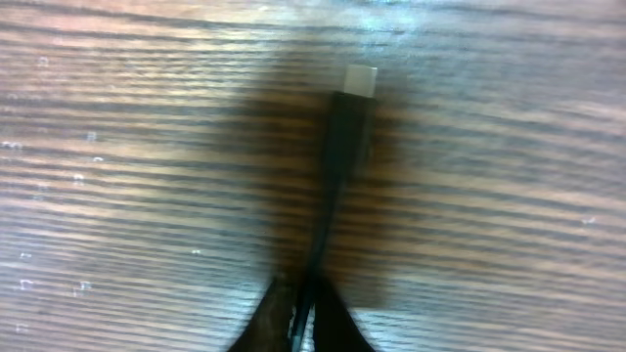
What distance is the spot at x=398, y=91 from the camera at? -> Estimated at 3.2 in.
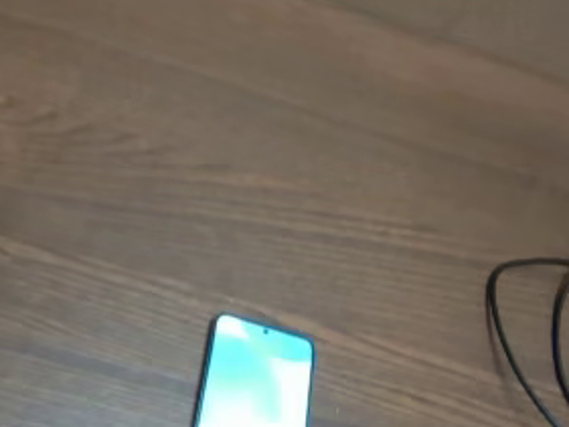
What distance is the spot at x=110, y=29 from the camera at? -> Estimated at 22.5 in.
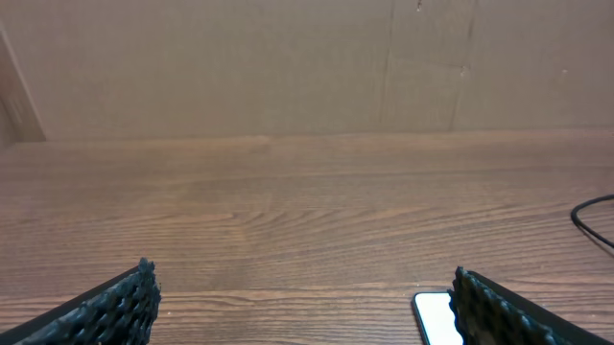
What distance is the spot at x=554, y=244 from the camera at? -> Estimated at 13.5 in.
